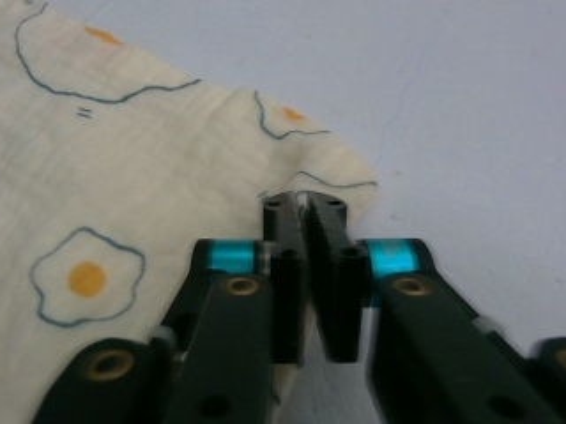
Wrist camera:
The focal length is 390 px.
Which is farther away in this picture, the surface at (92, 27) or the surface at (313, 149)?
The surface at (92, 27).
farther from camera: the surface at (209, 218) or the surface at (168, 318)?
The surface at (209, 218).
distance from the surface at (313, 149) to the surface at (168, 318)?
Around 3.1 in.
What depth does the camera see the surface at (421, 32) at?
Around 6.2 in.
